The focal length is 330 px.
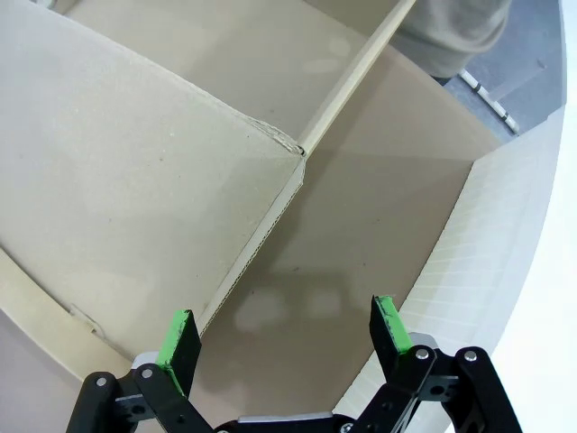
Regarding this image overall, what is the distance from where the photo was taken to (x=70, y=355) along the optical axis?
0.195m

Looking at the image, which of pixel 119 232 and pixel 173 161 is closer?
pixel 173 161

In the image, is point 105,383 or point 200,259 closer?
point 105,383

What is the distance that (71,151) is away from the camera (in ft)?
0.538

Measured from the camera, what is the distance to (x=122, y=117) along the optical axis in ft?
0.497

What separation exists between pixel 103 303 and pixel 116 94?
0.481 feet

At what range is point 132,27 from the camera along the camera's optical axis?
0.866 feet

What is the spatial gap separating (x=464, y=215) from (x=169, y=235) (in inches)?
9.63

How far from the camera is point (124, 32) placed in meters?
0.262

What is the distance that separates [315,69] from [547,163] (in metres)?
0.220

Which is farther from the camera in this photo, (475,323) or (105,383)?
(475,323)

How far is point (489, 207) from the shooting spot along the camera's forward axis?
230mm

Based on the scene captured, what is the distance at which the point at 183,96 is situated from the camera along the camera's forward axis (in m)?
0.143

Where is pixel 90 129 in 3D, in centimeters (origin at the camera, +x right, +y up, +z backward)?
(-11.3, 5.3, -15.7)

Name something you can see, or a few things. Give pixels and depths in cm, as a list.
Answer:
- white box [510, 254]: 17.1 cm

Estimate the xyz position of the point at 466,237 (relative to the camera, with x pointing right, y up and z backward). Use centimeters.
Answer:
(14.5, -1.2, -24.1)

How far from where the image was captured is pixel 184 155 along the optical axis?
0.501 feet

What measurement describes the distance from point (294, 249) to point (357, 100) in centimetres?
15.4
